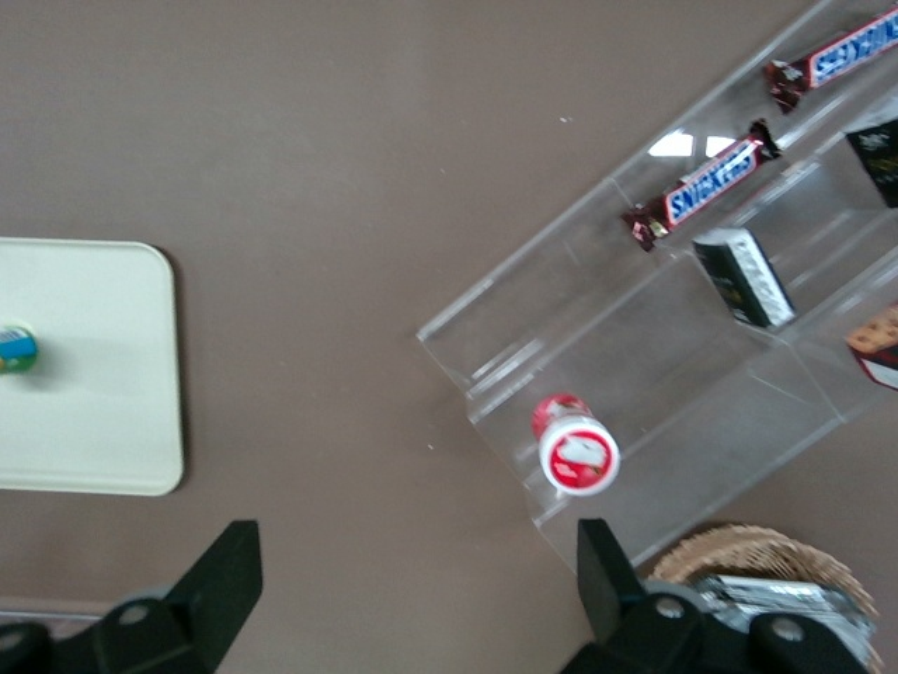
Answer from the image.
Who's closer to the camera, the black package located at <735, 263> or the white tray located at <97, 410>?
The black package.
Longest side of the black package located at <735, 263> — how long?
Roughly 8.3 cm.
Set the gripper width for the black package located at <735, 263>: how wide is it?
Roughly 4.1 cm.
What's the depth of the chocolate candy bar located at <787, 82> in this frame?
Roughly 45.5 cm.
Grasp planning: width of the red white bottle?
Roughly 5.1 cm.
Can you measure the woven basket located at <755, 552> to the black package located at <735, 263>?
Roughly 32.9 cm.
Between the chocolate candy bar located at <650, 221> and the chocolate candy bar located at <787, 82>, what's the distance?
Roughly 15.9 cm.
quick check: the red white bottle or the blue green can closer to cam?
The red white bottle.
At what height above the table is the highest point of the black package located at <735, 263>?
Roughly 14.4 cm.
